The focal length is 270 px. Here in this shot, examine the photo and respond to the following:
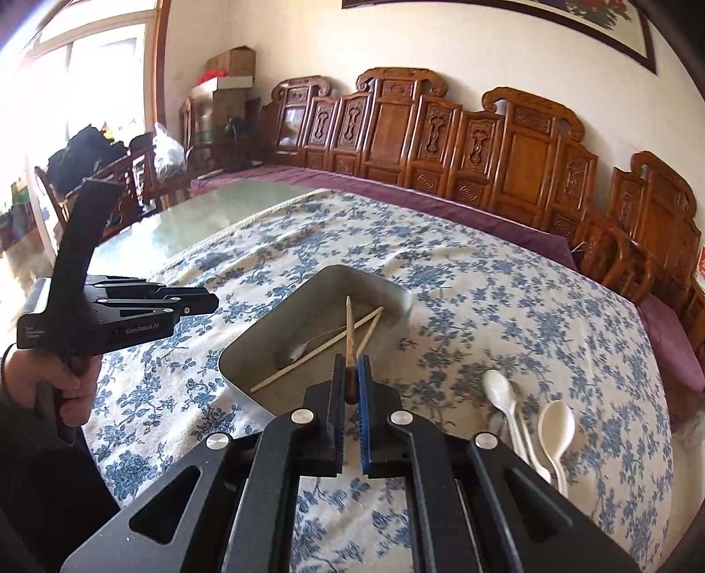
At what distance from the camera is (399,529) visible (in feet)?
0.515

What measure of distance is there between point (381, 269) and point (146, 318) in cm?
35.9

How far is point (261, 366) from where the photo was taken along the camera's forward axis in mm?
281

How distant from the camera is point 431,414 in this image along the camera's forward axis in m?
0.247

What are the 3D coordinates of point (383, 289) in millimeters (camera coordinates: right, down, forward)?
(40, -10, 338)

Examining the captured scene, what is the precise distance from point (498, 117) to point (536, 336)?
114.5 centimetres

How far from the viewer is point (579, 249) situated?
0.803 meters

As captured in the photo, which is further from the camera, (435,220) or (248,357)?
(435,220)

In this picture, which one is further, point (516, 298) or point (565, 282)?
point (565, 282)

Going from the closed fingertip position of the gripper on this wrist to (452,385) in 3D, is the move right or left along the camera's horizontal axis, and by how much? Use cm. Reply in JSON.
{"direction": "right", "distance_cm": 11.1}

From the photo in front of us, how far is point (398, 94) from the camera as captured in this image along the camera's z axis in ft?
3.641

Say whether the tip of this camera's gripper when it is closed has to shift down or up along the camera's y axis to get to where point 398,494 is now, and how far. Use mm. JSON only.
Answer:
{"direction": "down", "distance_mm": 129}

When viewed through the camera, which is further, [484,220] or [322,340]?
[484,220]

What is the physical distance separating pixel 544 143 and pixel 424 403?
1274 mm

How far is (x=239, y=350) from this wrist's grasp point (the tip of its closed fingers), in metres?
0.162

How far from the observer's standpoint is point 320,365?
29.0 cm

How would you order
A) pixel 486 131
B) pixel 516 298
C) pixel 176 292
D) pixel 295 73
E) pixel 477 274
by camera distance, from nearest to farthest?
pixel 176 292 → pixel 516 298 → pixel 477 274 → pixel 486 131 → pixel 295 73

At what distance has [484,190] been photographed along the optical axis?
108.0 centimetres

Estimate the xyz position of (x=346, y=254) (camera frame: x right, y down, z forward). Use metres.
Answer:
(-0.008, -0.077, 0.481)

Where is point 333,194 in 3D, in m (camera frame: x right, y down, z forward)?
(-0.050, -0.296, 0.740)

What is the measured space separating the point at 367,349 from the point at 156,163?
195.8 centimetres

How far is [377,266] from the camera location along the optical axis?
44.7 centimetres

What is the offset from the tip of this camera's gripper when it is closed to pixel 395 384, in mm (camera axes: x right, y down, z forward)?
(46, 55, 146)

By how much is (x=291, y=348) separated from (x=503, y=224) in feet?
3.391

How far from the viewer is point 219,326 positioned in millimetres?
327

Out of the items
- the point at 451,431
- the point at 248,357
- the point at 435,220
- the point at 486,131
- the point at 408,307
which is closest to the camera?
the point at 451,431

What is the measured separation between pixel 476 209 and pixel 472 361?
1000mm
